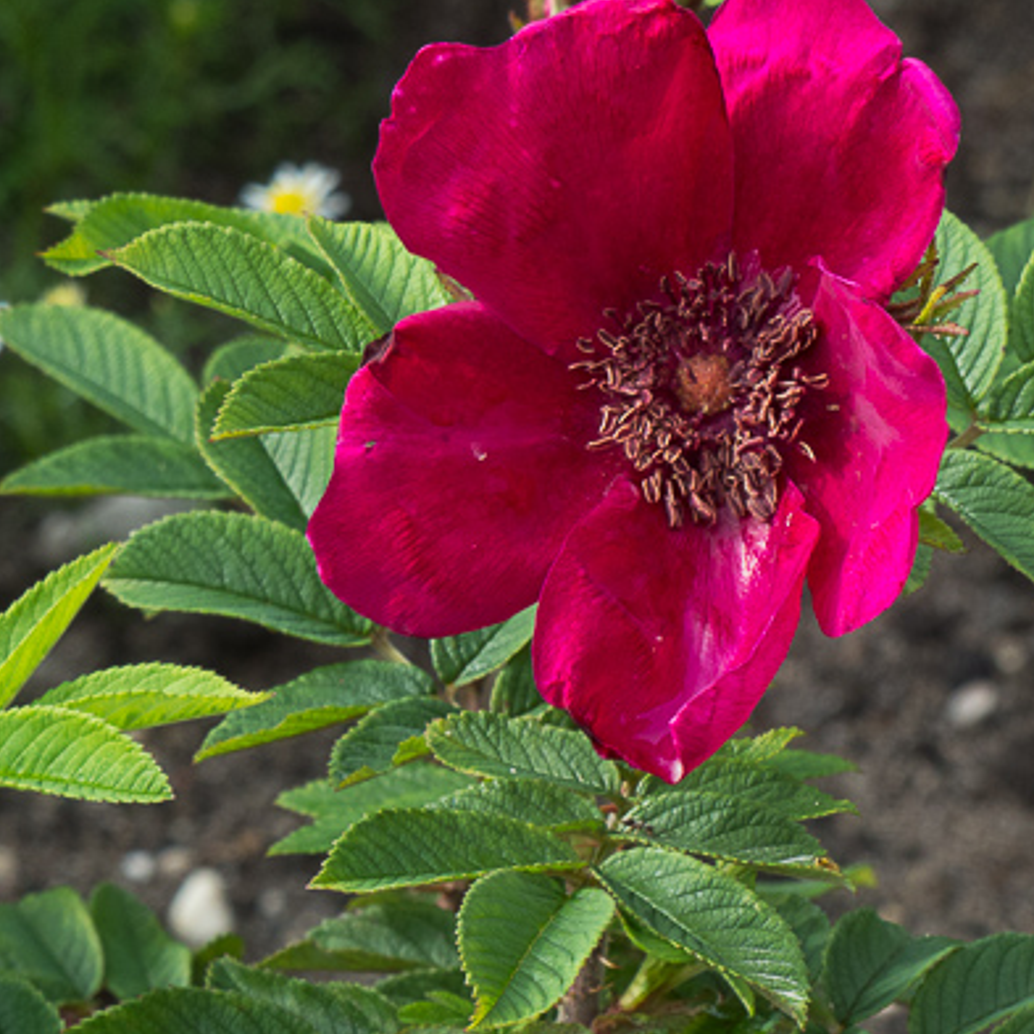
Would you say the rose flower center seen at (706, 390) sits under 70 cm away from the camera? Yes
